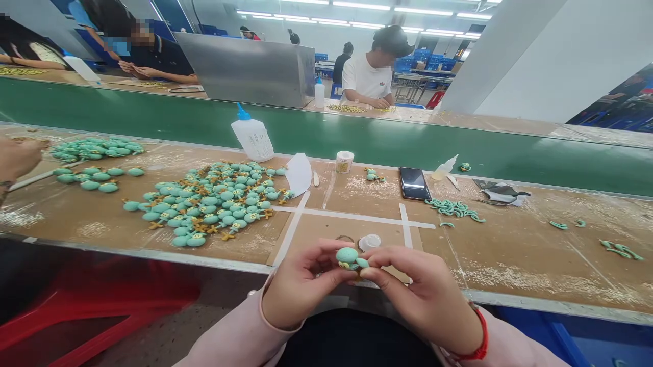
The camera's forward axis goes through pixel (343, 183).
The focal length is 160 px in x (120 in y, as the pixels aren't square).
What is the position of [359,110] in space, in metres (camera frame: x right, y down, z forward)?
(0.104, -0.627, 1.050)

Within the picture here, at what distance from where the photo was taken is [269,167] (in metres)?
0.486

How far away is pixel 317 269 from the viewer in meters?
0.206

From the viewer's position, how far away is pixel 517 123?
125.4cm

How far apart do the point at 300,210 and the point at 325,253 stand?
0.205 meters

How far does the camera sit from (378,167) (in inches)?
20.58

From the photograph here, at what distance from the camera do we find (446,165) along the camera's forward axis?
1.594 feet

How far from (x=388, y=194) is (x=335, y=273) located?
313mm

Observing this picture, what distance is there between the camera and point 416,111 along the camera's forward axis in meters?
1.192

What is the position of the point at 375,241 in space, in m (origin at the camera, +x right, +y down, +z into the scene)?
(0.060, 0.140, 0.295)

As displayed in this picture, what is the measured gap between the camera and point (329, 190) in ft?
1.447

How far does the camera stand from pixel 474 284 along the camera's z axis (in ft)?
0.955

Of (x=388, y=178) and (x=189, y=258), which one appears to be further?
(x=388, y=178)

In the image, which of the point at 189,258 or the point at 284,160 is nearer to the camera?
the point at 189,258

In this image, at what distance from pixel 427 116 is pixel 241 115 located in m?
1.159

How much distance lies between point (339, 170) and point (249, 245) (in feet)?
1.071

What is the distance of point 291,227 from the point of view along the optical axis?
0.346 metres

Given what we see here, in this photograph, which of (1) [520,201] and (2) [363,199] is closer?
(2) [363,199]

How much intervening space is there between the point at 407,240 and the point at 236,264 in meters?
0.334

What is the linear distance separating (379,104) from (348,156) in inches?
38.54

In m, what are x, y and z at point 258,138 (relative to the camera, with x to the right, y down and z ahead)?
(-0.235, -0.163, 0.447)
